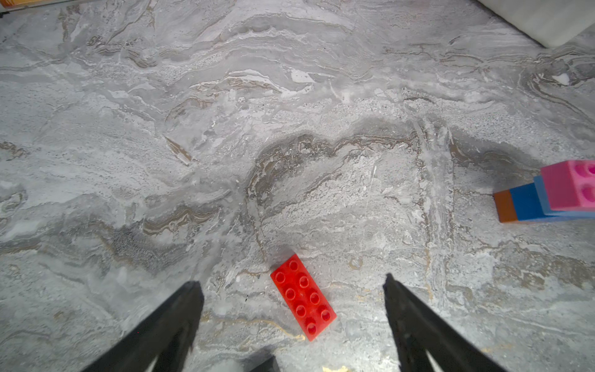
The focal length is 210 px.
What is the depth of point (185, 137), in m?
0.27
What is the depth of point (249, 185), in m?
0.25
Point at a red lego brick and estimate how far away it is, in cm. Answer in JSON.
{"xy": [308, 305], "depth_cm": 19.2}
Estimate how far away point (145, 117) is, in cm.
27.8
